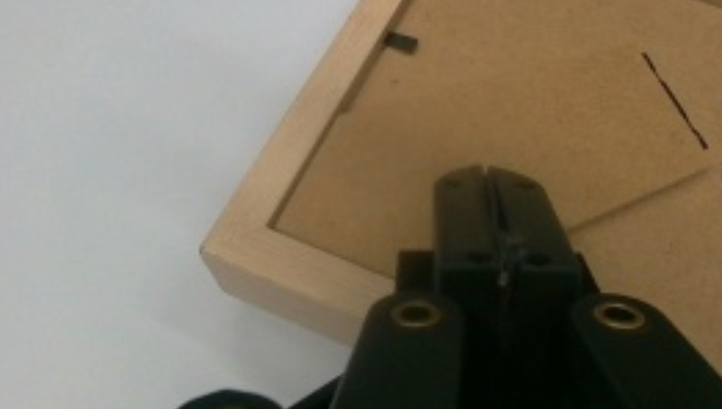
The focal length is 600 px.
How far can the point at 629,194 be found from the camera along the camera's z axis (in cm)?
14.7

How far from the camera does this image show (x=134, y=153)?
17.8 centimetres

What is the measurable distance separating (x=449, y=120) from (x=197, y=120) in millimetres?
75

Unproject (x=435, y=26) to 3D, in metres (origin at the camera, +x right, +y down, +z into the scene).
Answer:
(0.023, -0.055, 0.183)

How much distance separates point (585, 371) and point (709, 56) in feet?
0.512

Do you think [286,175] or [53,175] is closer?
[286,175]

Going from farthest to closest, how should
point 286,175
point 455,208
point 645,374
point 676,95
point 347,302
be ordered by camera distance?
1. point 676,95
2. point 286,175
3. point 347,302
4. point 455,208
5. point 645,374

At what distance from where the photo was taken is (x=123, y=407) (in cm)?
14.8

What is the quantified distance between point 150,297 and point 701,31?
0.183 meters

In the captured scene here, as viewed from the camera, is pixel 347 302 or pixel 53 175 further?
pixel 53 175

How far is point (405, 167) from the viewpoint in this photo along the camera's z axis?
0.148 metres

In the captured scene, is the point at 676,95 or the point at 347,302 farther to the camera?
the point at 676,95

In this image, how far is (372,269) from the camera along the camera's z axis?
0.421 ft

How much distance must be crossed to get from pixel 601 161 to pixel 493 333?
0.095 metres

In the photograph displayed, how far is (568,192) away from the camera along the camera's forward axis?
0.147 meters

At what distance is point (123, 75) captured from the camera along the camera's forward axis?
0.623 ft

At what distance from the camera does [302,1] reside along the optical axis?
0.203 metres

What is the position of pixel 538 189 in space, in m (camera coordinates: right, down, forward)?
(0.030, -0.003, 0.098)

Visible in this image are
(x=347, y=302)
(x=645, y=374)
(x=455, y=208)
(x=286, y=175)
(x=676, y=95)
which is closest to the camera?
(x=645, y=374)

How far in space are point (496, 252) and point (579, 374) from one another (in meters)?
0.019

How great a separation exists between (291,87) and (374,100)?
32mm

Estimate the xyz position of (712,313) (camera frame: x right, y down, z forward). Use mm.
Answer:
(80, 25, 130)

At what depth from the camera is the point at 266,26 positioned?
198mm
